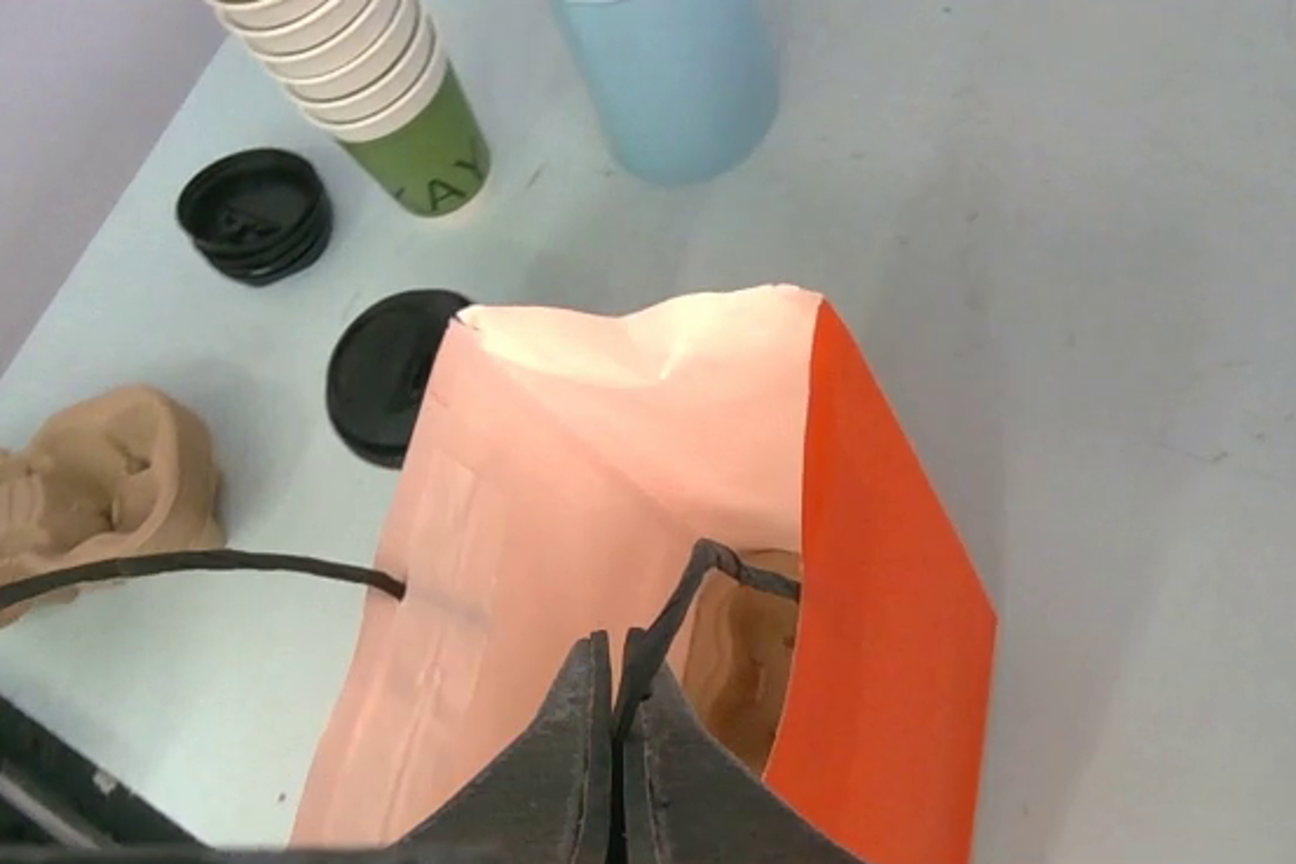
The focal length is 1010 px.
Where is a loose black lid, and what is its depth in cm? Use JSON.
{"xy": [254, 214], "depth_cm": 65.6}
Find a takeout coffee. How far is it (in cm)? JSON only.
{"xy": [430, 146], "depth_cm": 57.2}
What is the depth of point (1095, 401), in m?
0.485
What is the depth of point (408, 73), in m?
0.528
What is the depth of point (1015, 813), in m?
0.438
